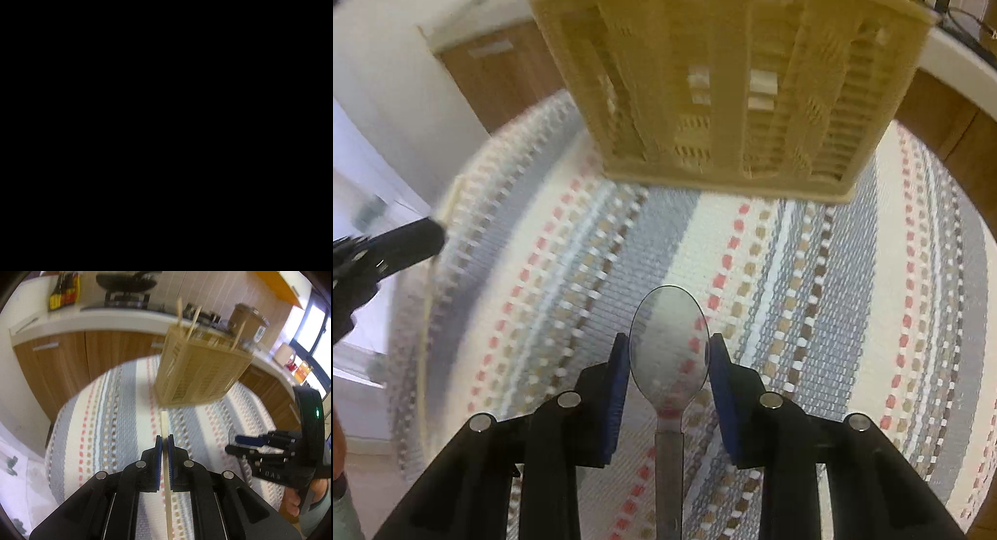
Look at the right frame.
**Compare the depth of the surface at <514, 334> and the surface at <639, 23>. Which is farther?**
The surface at <514, 334>

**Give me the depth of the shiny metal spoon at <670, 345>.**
~6.3 in

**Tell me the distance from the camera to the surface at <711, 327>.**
~6.4 in

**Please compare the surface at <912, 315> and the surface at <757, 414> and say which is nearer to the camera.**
The surface at <757, 414>

